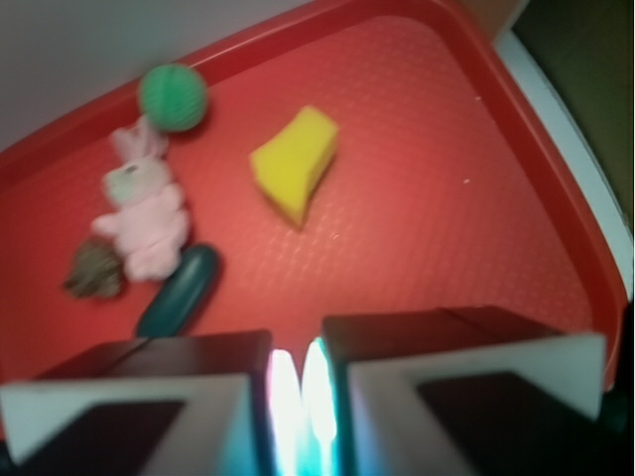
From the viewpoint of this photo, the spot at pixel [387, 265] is 7.9 in away.
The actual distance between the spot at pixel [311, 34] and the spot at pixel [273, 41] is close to 1.1 in.
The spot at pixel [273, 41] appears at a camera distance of 8.5 in.
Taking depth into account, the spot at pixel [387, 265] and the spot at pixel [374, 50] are 5.8 in apart.
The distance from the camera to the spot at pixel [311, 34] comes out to 8.6 in.
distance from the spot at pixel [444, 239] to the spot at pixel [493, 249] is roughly 1.2 in
